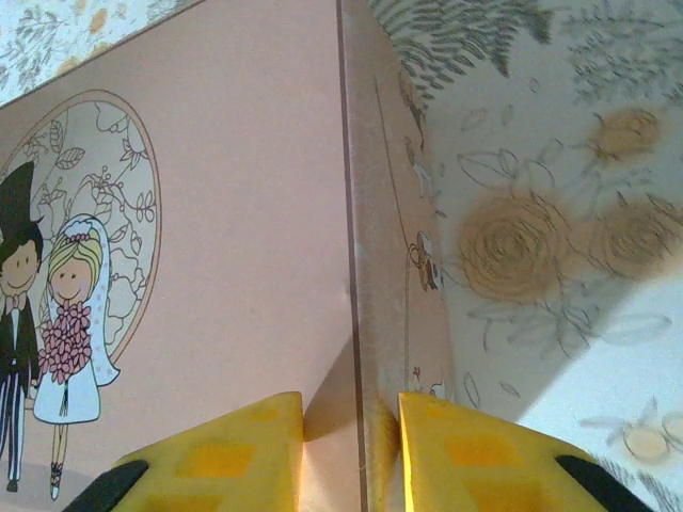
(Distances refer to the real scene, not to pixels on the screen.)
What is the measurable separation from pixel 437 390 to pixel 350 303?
2.31 inches

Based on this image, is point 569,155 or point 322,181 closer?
point 322,181

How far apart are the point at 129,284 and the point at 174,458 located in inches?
3.06

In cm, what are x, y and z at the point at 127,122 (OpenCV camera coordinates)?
(-7.5, -4.6, 14.2)

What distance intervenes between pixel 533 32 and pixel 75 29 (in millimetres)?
363

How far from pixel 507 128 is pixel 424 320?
0.091 meters

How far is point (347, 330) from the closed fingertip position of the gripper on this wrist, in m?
0.019

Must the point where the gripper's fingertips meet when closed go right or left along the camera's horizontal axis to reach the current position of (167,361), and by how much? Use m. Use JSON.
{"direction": "left", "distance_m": 0.051}

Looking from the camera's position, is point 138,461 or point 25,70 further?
point 25,70

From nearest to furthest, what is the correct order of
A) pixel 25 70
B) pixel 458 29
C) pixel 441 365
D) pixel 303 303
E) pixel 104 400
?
pixel 303 303 < pixel 104 400 < pixel 441 365 < pixel 458 29 < pixel 25 70

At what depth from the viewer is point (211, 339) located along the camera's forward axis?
0.111 m

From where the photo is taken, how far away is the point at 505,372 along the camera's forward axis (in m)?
0.156

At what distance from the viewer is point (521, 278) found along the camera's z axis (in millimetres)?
159

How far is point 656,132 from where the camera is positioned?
0.147 metres

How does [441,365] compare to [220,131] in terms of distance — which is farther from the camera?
[441,365]

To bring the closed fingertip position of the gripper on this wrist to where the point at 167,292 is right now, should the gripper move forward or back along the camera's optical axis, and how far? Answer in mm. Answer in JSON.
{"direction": "forward", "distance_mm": 27}

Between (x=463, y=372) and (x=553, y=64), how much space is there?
0.129 m

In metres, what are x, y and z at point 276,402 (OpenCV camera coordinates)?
(-0.014, 0.030, 0.084)

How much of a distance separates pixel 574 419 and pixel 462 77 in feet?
0.474

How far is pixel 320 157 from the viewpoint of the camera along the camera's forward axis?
109 mm

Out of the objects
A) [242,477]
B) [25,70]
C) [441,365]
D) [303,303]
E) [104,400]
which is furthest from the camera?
[25,70]

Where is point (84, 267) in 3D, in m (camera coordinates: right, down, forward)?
(-0.087, 0.004, 0.138)

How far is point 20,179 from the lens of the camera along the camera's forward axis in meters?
0.163

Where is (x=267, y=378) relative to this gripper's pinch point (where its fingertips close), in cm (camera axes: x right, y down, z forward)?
(-2.0, -0.6, 0.8)

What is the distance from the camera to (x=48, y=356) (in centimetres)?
13.8

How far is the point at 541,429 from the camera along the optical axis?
5.79 inches

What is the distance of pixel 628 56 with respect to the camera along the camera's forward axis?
0.155 metres
